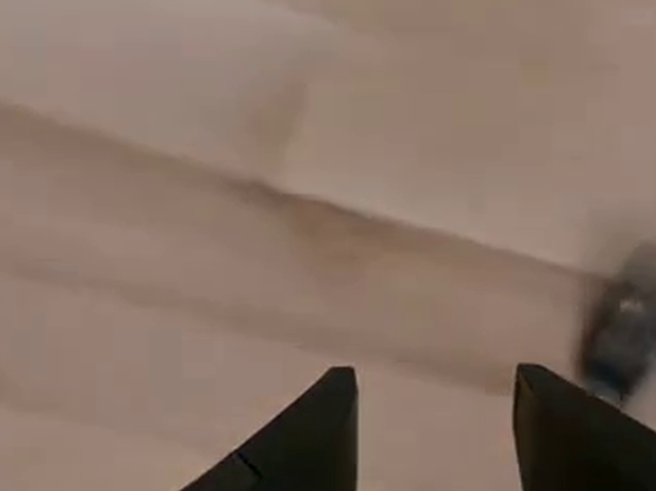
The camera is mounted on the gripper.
The surface at (654, 352) lies at roughly 192 millimeters from the camera.
The surface at (60, 321) lies at roughly 207 millimeters from the camera.
The surface at (551, 215) lies at roughly 181 millimeters from the camera.
